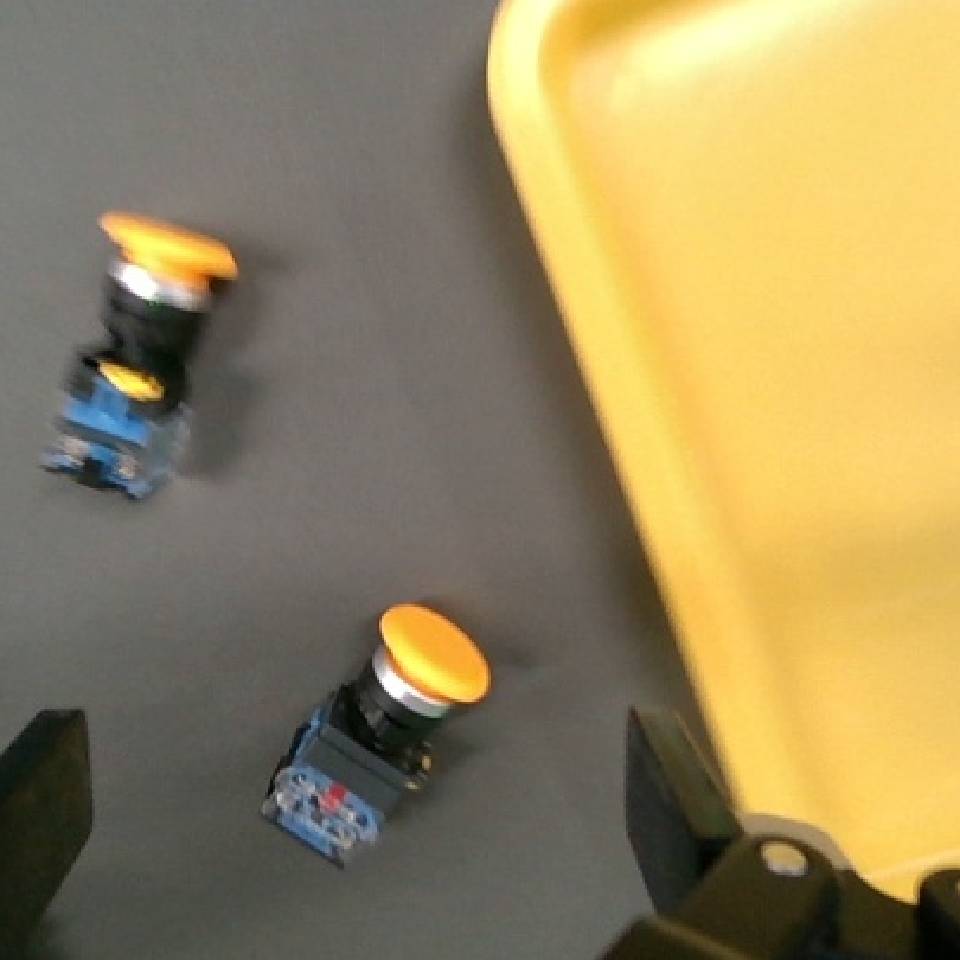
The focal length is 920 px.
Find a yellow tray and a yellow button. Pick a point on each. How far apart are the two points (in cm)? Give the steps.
Yellow tray: at (823, 96), depth ≈ 27.1 cm
Yellow button: at (432, 653), depth ≈ 28.0 cm
Offset in the image plane ≈ 20.4 cm
Depth offset = 28.0 − 27.1 = 0.9 cm
Distance = √(offset in the image plane² + depth offset²) = √(20.4² + 0.9²) = 20.4 cm
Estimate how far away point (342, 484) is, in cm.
30.0
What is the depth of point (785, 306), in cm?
28.1
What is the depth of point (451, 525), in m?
0.30
